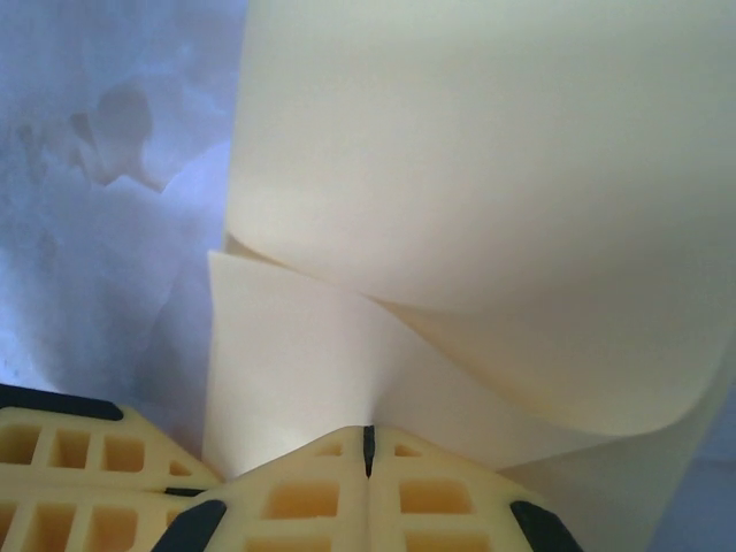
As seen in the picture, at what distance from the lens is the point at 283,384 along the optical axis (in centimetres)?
10.7

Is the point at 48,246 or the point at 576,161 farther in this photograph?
the point at 48,246

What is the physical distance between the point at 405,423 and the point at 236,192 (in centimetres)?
6.4

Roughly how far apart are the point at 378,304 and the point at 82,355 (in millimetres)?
126

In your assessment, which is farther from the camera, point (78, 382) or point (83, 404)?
point (78, 382)

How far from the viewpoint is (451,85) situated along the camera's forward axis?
75 millimetres

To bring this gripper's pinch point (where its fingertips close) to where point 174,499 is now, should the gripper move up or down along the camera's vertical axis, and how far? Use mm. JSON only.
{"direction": "down", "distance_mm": 19}

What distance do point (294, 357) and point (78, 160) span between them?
0.318ft

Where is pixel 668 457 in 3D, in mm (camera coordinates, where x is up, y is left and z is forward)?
(-26, -45, 67)

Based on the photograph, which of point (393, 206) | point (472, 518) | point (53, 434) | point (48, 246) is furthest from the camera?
point (48, 246)

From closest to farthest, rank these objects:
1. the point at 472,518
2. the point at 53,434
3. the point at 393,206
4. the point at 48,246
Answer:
the point at 472,518 → the point at 393,206 → the point at 53,434 → the point at 48,246

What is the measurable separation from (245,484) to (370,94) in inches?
2.74

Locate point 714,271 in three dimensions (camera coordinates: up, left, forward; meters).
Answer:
(0.001, -0.047, 0.060)

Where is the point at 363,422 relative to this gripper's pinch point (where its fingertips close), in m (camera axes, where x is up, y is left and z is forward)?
(0.005, 0.002, 0.003)

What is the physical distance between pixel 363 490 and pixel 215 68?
9.3 cm

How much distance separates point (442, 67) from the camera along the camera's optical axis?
7.5cm

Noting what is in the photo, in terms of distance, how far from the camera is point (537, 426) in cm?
7.7

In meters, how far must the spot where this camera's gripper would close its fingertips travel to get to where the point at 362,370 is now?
0.02

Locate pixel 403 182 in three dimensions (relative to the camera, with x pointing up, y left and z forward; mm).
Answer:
(18, -6, 82)

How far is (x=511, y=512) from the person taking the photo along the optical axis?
0.200 feet

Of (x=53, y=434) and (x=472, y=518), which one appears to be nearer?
(x=472, y=518)

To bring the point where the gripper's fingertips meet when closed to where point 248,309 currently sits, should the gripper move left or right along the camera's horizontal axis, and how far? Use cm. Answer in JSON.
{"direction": "left", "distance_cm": 2.9}

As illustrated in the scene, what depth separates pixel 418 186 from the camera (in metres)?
0.08

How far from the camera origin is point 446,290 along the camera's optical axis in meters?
0.08

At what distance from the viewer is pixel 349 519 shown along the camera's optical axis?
2.37 inches

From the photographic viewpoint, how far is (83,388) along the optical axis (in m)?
0.16

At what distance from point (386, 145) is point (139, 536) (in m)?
0.10
